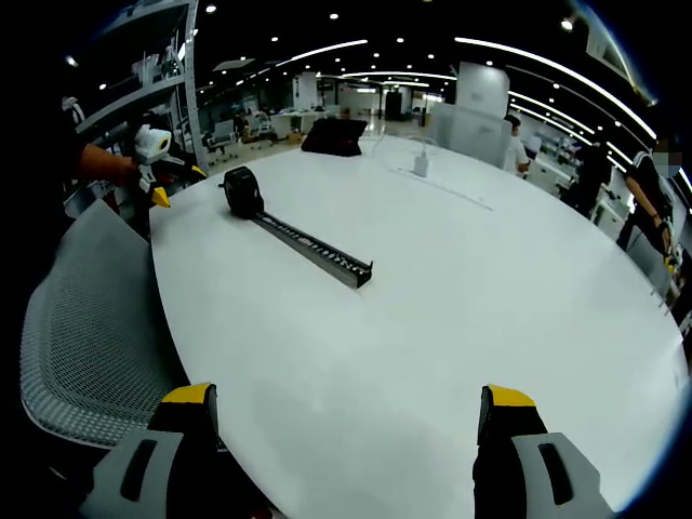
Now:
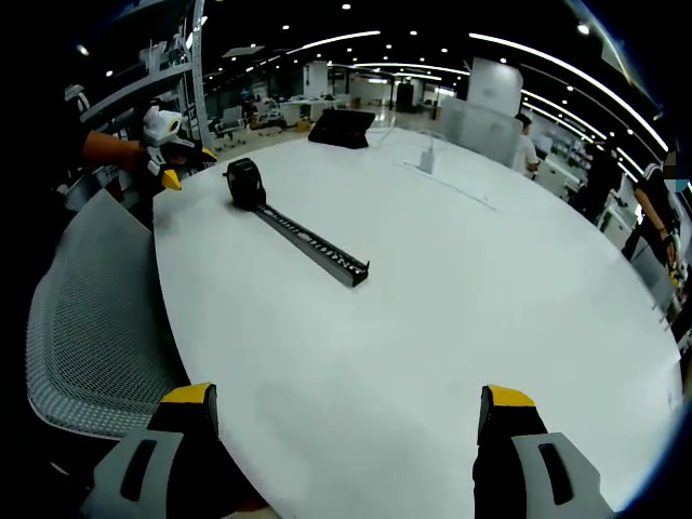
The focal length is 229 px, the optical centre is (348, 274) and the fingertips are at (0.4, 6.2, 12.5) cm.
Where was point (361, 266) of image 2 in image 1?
[364, 267]
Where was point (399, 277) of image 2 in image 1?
[402, 277]
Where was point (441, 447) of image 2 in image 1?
[447, 445]
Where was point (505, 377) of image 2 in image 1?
[507, 379]
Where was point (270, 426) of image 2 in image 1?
[271, 429]
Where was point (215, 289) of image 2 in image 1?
[216, 295]
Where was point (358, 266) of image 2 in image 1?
[361, 267]
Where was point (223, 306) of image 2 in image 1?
[225, 311]
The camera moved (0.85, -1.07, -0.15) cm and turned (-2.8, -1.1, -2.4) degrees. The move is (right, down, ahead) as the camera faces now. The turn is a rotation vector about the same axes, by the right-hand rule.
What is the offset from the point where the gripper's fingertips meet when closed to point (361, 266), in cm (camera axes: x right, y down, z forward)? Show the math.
In image 1: (364, 267)
Lens distortion: small
Without the rotation = (364, 267) rotated by (2.8, 1.1, 2.4) degrees = (369, 257)
Disparity in y = 257 - 266 = -9 px, too small to triangulate
Depth ~ 24.8 cm
Right of the camera = (x - centre x) * depth / focal length = (361 - 348) * 24.8 / 229 = 1.4 cm
Down from the camera = (y - centre y) * depth / focal length = (266 - 274) * 24.8 / 229 = -0.9 cm
Offset = (right, down, depth) - fingertips = (1.4, -0.9, 24.8) - (0.4, 6.2, 12.5) = (1.0, -7.1, 12.3) cm
Between the fingers? no
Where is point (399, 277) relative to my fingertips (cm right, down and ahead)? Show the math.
In image 1: (402, 277)
Lens distortion: small
Without the rotation = (402, 277) rotated by (2.8, 1.1, 2.4) degrees = (407, 268)
Disparity in y = 268 - 277 = -9 px, too small to triangulate
Depth ~ 25.7 cm
Right of the camera = (x - centre x) * depth / focal length = (399 - 348) * 25.7 / 229 = 5.7 cm
Down from the camera = (y - centre y) * depth / focal length = (277 - 274) * 25.7 / 229 = 0.3 cm
Offset = (right, down, depth) - fingertips = (5.7, 0.3, 25.7) - (0.4, 6.2, 12.5) = (5.3, -5.9, 13.2) cm
Between the fingers? no
